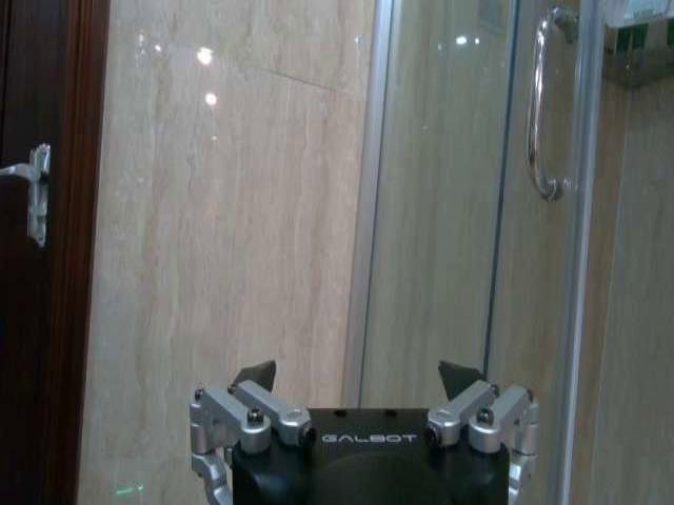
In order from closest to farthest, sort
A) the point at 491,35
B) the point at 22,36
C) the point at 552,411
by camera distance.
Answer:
the point at 552,411 < the point at 491,35 < the point at 22,36

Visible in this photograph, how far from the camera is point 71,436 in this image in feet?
1.996

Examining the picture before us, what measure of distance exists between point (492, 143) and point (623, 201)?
0.897m

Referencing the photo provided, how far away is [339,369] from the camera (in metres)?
0.797

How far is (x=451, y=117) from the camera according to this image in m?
0.562

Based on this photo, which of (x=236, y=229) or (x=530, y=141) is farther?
(x=236, y=229)

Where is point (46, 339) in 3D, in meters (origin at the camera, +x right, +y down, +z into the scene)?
(-0.530, 0.115, 0.610)

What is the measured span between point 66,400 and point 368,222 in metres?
0.631

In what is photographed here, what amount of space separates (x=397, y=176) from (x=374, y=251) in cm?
13.7

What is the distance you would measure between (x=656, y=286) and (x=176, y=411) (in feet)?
4.140

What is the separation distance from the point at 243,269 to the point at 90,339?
0.292 metres

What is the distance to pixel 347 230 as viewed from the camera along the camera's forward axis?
0.791 meters

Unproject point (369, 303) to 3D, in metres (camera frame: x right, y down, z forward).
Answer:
(0.063, 0.083, 0.779)

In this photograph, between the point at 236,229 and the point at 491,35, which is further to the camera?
the point at 236,229

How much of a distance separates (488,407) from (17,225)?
2.880 feet

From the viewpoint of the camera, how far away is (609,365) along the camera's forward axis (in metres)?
1.065

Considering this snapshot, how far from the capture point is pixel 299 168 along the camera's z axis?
0.747 m

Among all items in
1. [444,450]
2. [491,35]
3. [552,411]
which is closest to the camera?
[444,450]

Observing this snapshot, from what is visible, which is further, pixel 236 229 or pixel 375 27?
pixel 375 27

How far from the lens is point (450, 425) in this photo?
0.131 meters

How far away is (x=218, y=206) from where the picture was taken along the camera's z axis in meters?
0.695

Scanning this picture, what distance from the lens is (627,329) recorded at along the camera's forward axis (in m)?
1.024

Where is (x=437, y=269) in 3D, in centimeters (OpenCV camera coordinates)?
(16.0, 1.9, 57.0)
